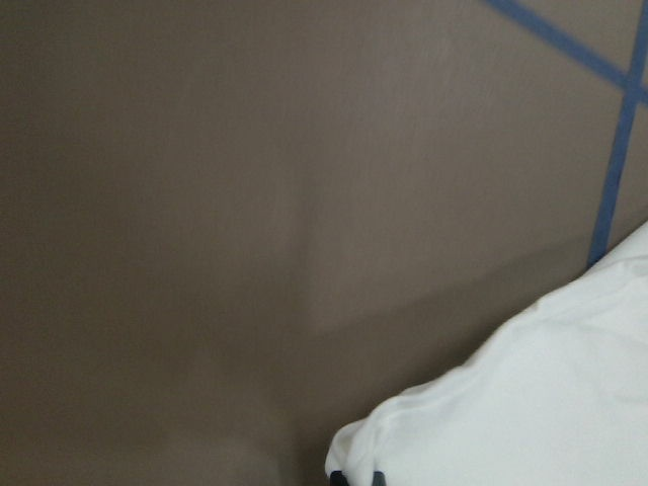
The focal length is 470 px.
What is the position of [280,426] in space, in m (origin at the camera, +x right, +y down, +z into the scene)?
(-0.017, 0.072, 0.188)

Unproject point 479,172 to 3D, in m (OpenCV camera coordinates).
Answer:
(0.078, -0.037, 0.237)

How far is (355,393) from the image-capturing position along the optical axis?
20.1 cm

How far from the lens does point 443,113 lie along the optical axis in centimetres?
23.4

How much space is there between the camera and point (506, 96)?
9.81 inches

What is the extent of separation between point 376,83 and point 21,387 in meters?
0.190

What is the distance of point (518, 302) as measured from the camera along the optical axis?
0.234 meters

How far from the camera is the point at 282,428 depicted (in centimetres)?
18.9

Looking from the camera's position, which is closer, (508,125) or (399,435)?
(399,435)

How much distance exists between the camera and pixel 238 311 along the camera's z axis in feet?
0.620

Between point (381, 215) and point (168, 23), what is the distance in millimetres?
120

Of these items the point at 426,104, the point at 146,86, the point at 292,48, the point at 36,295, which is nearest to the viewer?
the point at 36,295

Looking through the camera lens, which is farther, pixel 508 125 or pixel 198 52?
pixel 508 125

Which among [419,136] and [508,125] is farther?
[508,125]

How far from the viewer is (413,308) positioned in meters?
0.214

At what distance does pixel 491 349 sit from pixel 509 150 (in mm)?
105

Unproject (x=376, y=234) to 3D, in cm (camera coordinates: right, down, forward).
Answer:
(2.3, -0.5, 21.3)

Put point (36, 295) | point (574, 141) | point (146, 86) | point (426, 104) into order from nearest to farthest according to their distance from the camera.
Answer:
point (36, 295), point (146, 86), point (426, 104), point (574, 141)

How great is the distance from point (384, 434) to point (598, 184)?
7.38 inches

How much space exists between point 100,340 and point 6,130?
83 mm

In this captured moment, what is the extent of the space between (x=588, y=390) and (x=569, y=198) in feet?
0.330

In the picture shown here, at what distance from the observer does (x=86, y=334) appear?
6.71 inches

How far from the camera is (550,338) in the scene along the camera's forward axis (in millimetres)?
230
